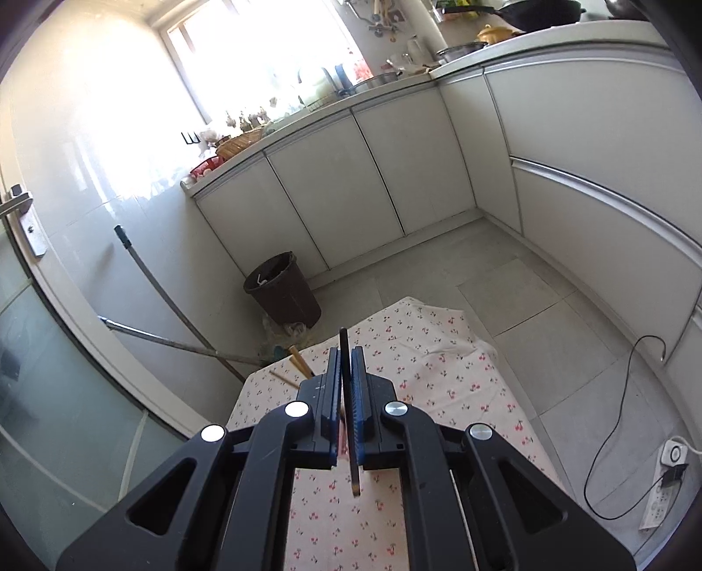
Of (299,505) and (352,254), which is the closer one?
(299,505)

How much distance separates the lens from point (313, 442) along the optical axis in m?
0.067

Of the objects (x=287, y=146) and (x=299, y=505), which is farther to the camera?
(x=287, y=146)

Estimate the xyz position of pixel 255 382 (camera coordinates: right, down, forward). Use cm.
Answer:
(-23.2, 23.5, 63.9)

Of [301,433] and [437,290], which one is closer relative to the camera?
[301,433]

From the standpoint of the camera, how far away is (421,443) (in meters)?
0.061

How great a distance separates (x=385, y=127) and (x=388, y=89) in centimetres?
17.1

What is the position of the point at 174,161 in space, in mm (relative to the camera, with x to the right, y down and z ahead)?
(-807, -605, 976)

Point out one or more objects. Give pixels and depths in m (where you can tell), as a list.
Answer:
- dark waste bin (283,290): 1.039 m
- black chopstick (346,374)
- black cable (621,408)
- power strip (657,505)

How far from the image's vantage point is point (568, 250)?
0.612 meters

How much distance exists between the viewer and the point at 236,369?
34.46 inches

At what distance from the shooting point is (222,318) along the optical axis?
0.991 m

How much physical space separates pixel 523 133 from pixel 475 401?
2.413ft

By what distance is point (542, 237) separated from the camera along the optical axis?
73.4 cm

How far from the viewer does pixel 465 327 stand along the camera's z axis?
551 mm

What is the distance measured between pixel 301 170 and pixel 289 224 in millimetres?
254

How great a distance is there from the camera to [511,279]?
0.863m

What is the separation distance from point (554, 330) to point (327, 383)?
82.2 centimetres
